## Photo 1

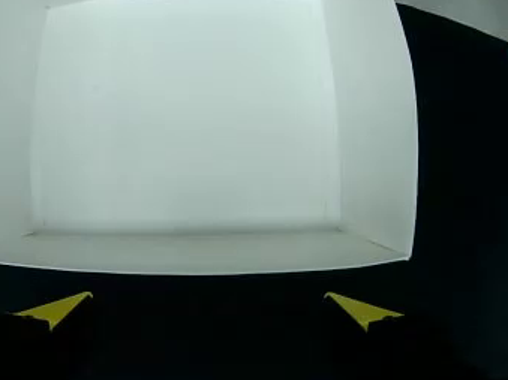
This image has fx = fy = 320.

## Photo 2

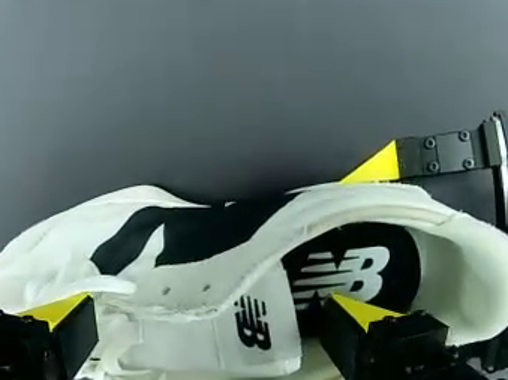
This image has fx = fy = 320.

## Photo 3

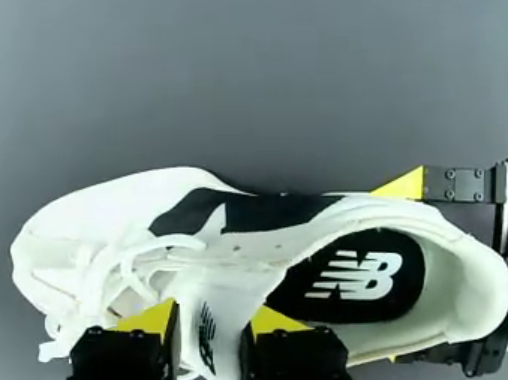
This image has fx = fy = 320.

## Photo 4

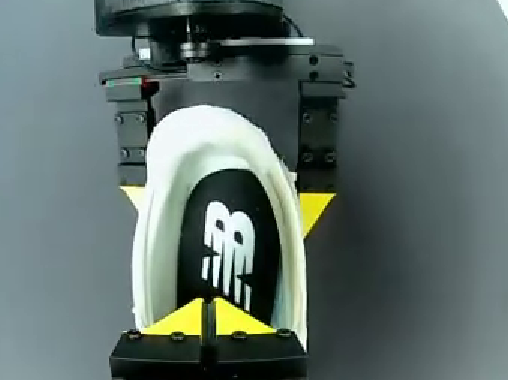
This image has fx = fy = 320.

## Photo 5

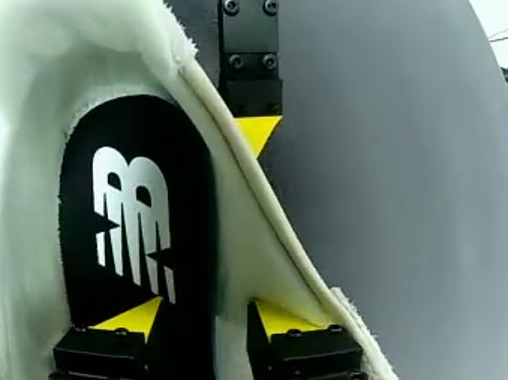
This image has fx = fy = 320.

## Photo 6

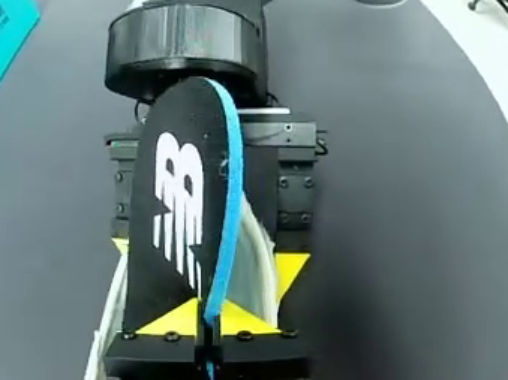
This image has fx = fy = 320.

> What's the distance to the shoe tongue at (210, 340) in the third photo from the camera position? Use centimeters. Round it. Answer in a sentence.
Along the camera's viewing axis, the shoe tongue at (210, 340) in the third photo is 10 centimetres out.
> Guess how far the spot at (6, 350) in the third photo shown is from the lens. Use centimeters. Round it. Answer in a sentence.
The spot at (6, 350) in the third photo shown sits 21 centimetres from the camera.
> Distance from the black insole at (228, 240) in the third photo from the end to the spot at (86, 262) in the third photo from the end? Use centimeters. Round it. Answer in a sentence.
A straight line from the spot at (86, 262) in the third photo from the end to the black insole at (228, 240) in the third photo from the end would be 13 centimetres long.
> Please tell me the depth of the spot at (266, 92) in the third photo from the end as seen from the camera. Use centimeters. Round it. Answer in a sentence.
The photo places the spot at (266, 92) in the third photo from the end at a depth of 23 centimetres.
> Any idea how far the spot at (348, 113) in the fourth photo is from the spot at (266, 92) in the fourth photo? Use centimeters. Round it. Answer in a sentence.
Taking depth into account, the spot at (348, 113) in the fourth photo and the spot at (266, 92) in the fourth photo are 6 centimetres apart.
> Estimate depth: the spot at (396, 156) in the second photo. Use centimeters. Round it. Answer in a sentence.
The depth at the spot at (396, 156) in the second photo is 15 centimetres.
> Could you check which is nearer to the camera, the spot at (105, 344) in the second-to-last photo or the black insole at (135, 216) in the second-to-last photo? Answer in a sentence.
Depth-wise, of the spot at (105, 344) in the second-to-last photo and the black insole at (135, 216) in the second-to-last photo, the nearer is the spot at (105, 344) in the second-to-last photo.
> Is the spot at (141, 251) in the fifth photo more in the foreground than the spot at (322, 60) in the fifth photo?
Yes.
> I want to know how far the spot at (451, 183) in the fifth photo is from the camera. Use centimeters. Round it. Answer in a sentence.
The depth at the spot at (451, 183) in the fifth photo is 19 centimetres.
